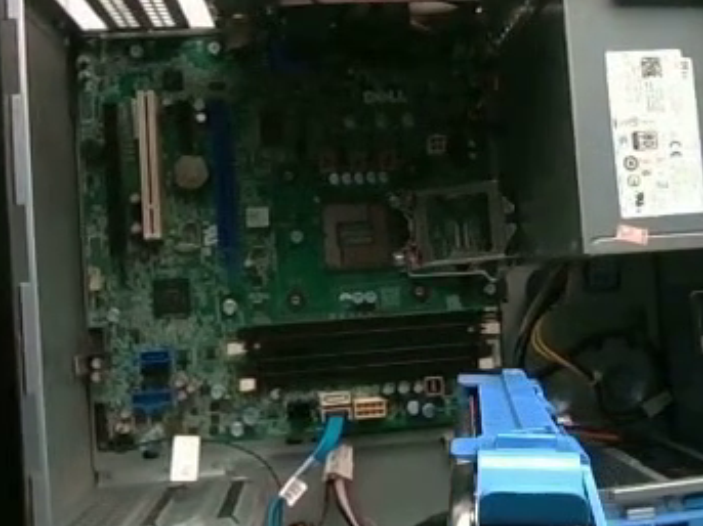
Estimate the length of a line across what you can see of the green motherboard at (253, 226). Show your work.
Actual size: about 24.7 cm
Edge pixels: (82, 235), (506, 215)
Size in the image = sqrt((506 - 82)^2 + (235 - 215)^2) = 424 px
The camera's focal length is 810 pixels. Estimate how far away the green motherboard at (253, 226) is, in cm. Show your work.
Distance = focal length * actual size / size in the image = 810 * 24.7 / 424 = 47.2 cm
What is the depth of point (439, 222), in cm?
49.5
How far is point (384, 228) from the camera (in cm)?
49.3
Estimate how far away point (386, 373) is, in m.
0.487
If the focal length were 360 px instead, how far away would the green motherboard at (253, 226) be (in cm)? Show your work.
Distance = focal length * actual size / size in the image = 360 * 24.7 / 424 = 21.0 cm
